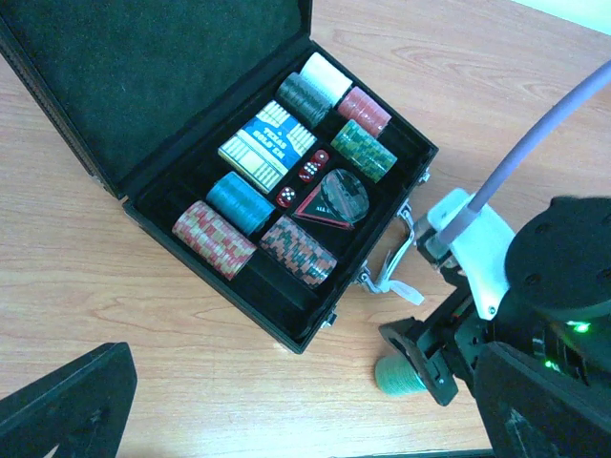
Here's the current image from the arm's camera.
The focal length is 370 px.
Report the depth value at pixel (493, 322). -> 24.3 cm
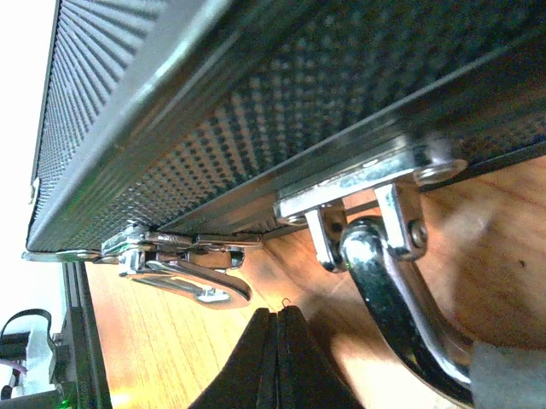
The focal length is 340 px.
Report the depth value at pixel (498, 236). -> 7.3 cm
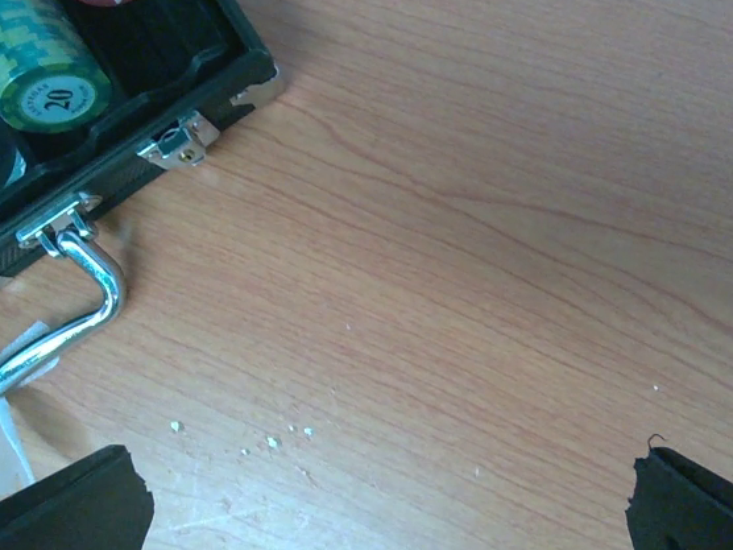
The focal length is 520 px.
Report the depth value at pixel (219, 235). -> 21.6 cm
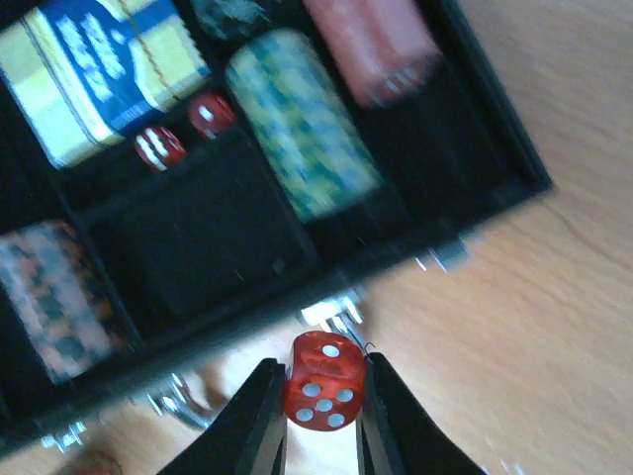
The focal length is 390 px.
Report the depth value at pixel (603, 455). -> 18.1 cm
